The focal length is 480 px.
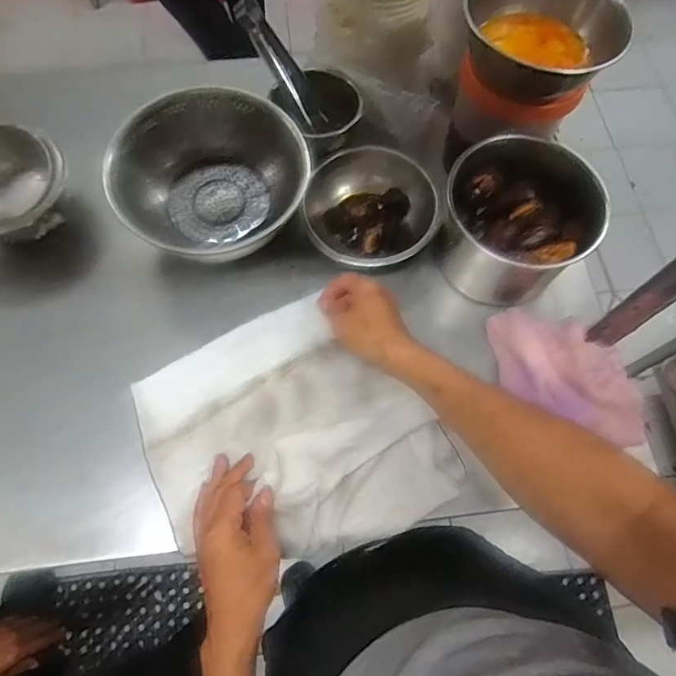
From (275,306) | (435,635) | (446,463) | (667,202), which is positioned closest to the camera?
(435,635)

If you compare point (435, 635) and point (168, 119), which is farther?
point (168, 119)

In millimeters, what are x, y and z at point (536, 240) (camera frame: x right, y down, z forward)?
(222, -110, 540)

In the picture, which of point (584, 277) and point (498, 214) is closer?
point (498, 214)

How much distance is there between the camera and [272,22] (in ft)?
5.687

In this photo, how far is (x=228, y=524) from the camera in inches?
17.64

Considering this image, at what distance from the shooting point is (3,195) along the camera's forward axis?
60.1 cm

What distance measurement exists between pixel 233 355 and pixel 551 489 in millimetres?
368

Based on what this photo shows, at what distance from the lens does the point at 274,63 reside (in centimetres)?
58.8

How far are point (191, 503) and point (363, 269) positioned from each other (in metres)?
0.329

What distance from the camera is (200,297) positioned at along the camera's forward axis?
618 mm

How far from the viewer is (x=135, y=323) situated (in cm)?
60.7

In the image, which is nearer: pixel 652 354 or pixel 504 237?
pixel 504 237

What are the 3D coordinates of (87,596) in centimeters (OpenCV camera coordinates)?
(-63.8, 65.8, 121.9)

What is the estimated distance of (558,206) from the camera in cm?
56.5

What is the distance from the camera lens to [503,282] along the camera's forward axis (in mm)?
581

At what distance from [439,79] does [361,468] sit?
1.889 feet

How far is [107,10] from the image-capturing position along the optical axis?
196.6cm

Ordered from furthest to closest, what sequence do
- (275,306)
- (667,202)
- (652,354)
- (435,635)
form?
(667,202)
(652,354)
(275,306)
(435,635)

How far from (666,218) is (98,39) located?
233.2 cm

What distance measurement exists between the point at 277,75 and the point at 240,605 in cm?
58.6

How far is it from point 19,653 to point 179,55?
221.5cm

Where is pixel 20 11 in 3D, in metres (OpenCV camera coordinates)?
(-1.238, -1.272, 1.869)
